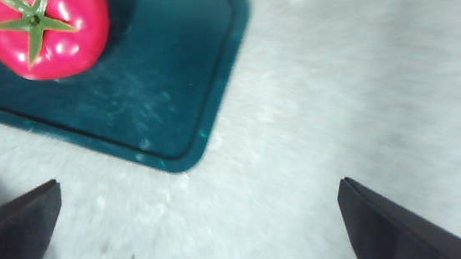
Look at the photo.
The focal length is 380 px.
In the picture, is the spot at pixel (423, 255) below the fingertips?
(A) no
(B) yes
B
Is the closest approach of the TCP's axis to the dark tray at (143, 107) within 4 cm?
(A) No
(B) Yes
A
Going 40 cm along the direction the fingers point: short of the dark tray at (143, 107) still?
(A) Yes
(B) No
B
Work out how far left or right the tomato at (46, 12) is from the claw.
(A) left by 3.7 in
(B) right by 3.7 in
A
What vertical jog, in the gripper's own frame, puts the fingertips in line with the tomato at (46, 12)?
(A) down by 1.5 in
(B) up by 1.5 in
B
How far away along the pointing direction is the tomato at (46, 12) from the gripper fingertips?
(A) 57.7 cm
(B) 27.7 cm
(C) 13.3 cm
C
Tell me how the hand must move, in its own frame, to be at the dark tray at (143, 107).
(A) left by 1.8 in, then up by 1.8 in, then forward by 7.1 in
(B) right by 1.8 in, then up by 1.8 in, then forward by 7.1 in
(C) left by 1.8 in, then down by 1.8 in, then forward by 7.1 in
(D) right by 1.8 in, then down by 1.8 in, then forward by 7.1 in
C
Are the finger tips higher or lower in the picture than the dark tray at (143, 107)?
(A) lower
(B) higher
A
